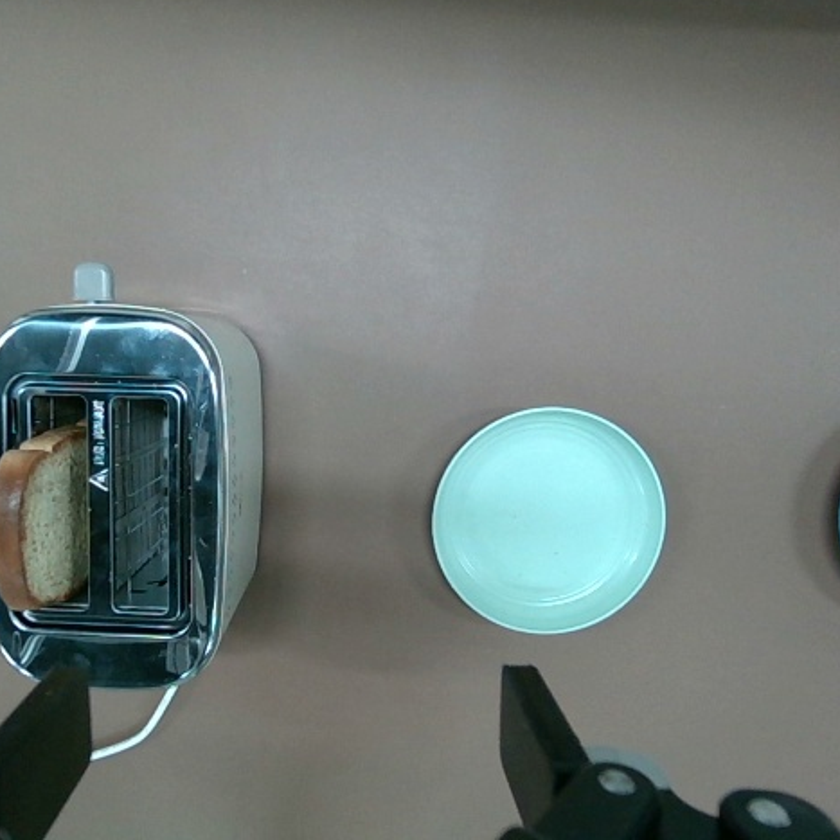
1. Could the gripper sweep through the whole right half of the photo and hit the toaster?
no
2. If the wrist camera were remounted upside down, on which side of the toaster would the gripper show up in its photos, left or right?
left
